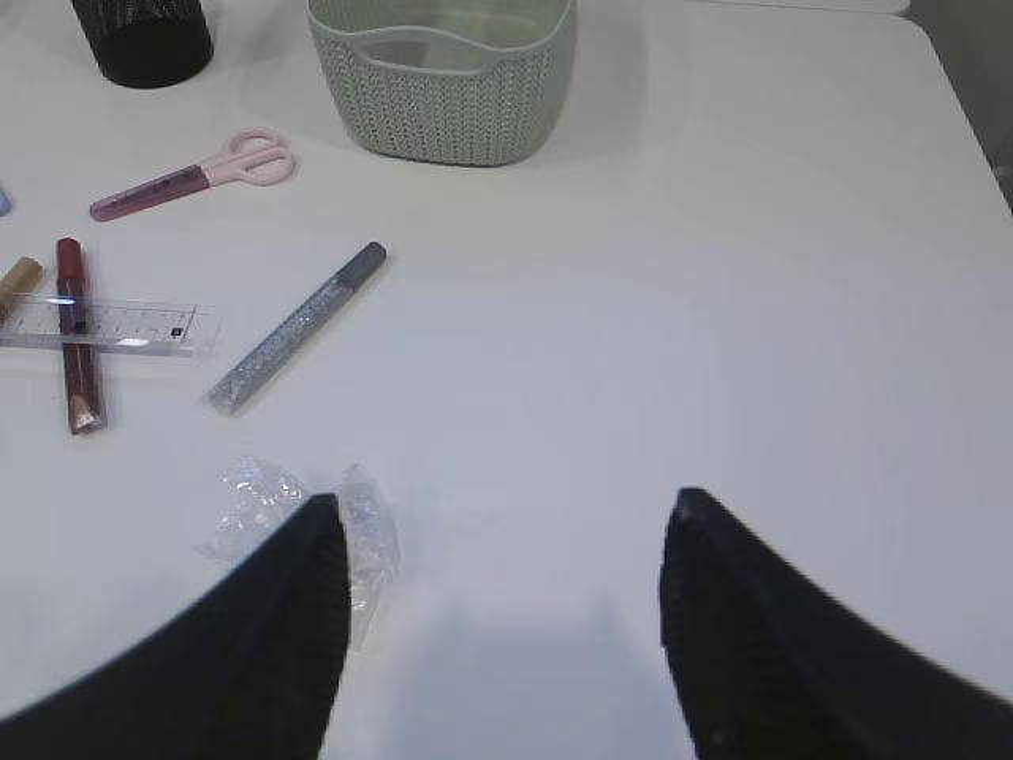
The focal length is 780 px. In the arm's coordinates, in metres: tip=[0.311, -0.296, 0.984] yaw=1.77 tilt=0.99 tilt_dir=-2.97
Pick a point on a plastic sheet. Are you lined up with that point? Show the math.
Plastic sheet: at (372, 539)
Spot straight below the gripper: (465, 714)
Error right in the picture ≈ -0.042 m
Error up in the picture ≈ 0.073 m
Picture right, in the arm's axes = (cos(yaw), sin(yaw)) = (cos(1.77), sin(1.77)) = (-0.198, 0.980)
Picture up, in the arm's axes = (-sin(yaw), cos(yaw)) = (-0.980, -0.198)
Move = error right * picture right + error up * picture up = -0.042 * (-0.198, 0.980) + 0.073 * (-0.980, -0.198) = (-0.063, -0.056) m
Goal = tip + move = (0.311, -0.296) + (-0.063, -0.056) = (0.248, -0.352) m
Distance to move = sqrt((-0.063)^2 + (-0.056)^2) = 0.084 m
Lined up (within 0.02 m)? 0.084 >= 0.02, so no
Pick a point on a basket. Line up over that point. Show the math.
Basket: at (440, 70)
Spot straight below the gripper: (465, 714)
Error right in the picture ≈ -0.020 m
Error up in the picture ≈ 0.322 m
Picture right, in the arm's axes = (cos(yaw), sin(yaw)) = (cos(1.77), sin(1.77)) = (-0.198, 0.980)
Picture up, in the arm's axes = (-sin(yaw), cos(yaw)) = (-0.980, -0.198)
Move = error right * picture right + error up * picture up = -0.020 * (-0.198, 0.980) + 0.322 * (-0.980, -0.198) = (-0.312, -0.083) m
Goal = tip + move = (0.311, -0.296) + (-0.312, -0.083) = (-0.001, -0.379) m
Distance to move = sqrt((-0.312)^2 + (-0.083)^2) = 0.323 m
Lined up before moving (within 0.02 m)? 0.323 >= 0.02, so no
